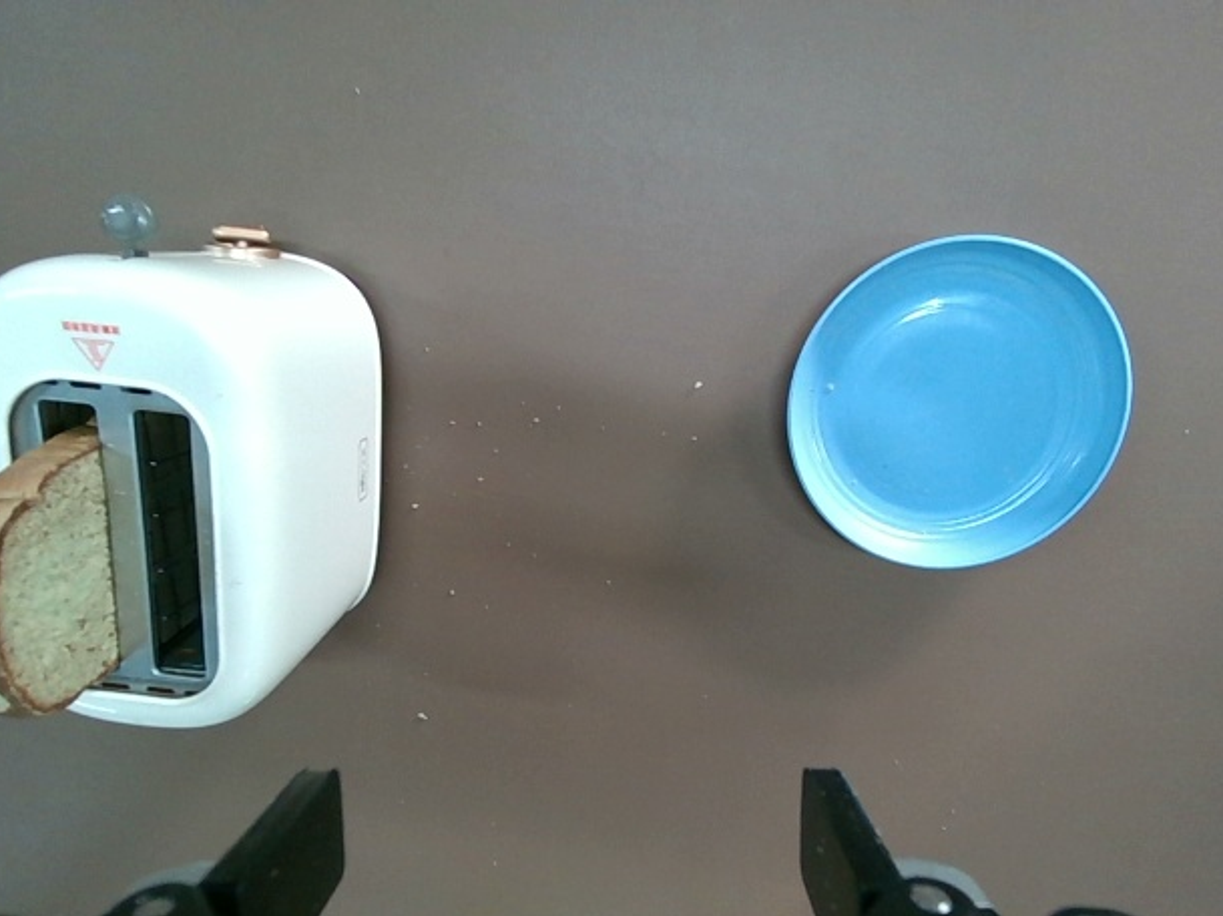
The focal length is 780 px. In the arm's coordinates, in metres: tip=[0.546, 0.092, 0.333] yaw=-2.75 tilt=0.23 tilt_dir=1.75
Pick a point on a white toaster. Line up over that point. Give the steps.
White toaster: at (221, 362)
Going straight down, the gripper lands at: (633, 419)
Error right in the picture ≈ -0.166 m
Error up in the picture ≈ 0.063 m
Picture right, in the arm's axes = (cos(yaw), sin(yaw)) = (cos(-2.75), sin(-2.75)) = (-0.924, -0.382)
Picture up, in the arm's axes = (-sin(yaw), cos(yaw)) = (0.382, -0.924)
Move = error right × picture right + error up × picture up = -0.166 × (-0.924, -0.382) + 0.063 × (0.382, -0.924) = (0.177, 0.005) m
Target = tip + move = (0.546, 0.092) + (0.177, 0.005) = (0.723, 0.097) m
Length of the move = √(0.177² + 0.005²) = 0.177 m
Lined up before the move (within 0.02 m)? 0.177 ≥ 0.02, so no
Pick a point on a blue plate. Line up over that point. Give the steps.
Blue plate: at (962, 386)
Going straight down, the gripper lands at: (633, 419)
Error right in the picture ≈ 0.200 m
Error up in the picture ≈ 0.020 m
Picture right, in the arm's axes = (cos(yaw), sin(yaw)) = (cos(-2.75), sin(-2.75)) = (-0.924, -0.382)
Picture up, in the arm's axes = (-sin(yaw), cos(yaw)) = (0.382, -0.924)
Move = error right × picture right + error up × picture up = 0.200 × (-0.924, -0.382) + 0.020 × (0.382, -0.924) = (-0.177, -0.095) m
Target = tip + move = (0.546, 0.092) + (-0.177, -0.095) = (0.369, -0.003) m
Length of the move = √((-0.177)² + (-0.095)²) = 0.201 m
Lined up before the move (within 0.02 m)? 0.201 ≥ 0.02, so no
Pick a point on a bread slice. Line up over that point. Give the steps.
Bread slice: at (43, 551)
Going straight down, the gripper lands at: (633, 419)
Error right in the picture ≈ -0.230 m
Error up in the picture ≈ -0.005 m
Picture right, in the arm's axes = (cos(yaw), sin(yaw)) = (cos(-2.75), sin(-2.75)) = (-0.924, -0.382)
Picture up, in the arm's axes = (-sin(yaw), cos(yaw)) = (0.382, -0.924)
Move = error right × picture right + error up × picture up = -0.230 × (-0.924, -0.382) + (-0.005) × (0.382, -0.924) = (0.211, 0.092) m
Target = tip + move = (0.546, 0.092) + (0.211, 0.092) = (0.757, 0.184) m
Length of the move = √(0.211² + 0.092²) = 0.230 m
Lined up before the move (within 0.02 m)? 0.230 ≥ 0.02, so no
